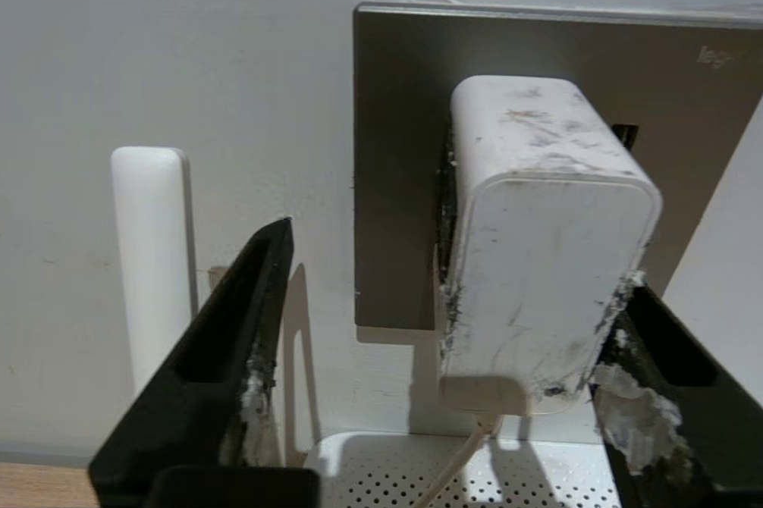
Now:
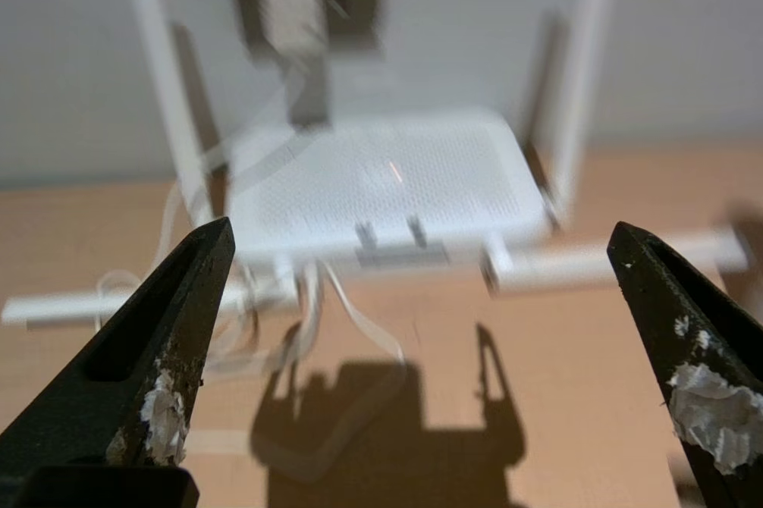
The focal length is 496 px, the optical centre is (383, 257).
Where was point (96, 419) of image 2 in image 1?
on the gripper
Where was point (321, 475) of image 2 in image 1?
out of view
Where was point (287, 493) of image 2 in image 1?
out of view
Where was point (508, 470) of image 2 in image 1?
out of view
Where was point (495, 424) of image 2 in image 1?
out of view
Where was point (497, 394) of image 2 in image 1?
out of view
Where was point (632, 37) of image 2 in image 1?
out of view
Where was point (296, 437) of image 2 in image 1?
out of view
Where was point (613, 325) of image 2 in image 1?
out of view
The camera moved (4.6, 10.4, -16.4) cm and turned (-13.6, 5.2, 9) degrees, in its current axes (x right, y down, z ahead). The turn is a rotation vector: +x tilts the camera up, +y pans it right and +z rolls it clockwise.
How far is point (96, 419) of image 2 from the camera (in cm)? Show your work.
Same point in image 1: it moves with the camera, so can't triangulate
Depth ≈ 6.6 cm
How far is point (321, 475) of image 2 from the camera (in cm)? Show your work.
Same point in image 1: out of view, so can't triangulate
Depth ≈ 28.0 cm
